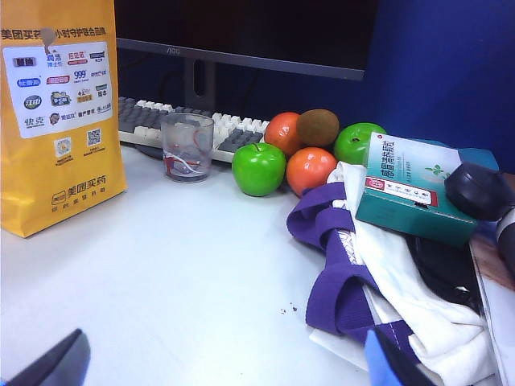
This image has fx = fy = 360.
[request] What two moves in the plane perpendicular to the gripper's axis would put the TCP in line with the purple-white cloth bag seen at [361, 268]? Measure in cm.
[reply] Right by 9.3 cm / down by 14.6 cm.
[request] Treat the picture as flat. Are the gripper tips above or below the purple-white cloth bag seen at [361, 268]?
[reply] Below.
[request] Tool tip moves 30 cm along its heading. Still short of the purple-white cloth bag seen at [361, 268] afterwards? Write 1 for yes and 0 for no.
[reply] 0
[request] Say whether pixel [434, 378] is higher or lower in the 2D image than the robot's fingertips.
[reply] Lower.
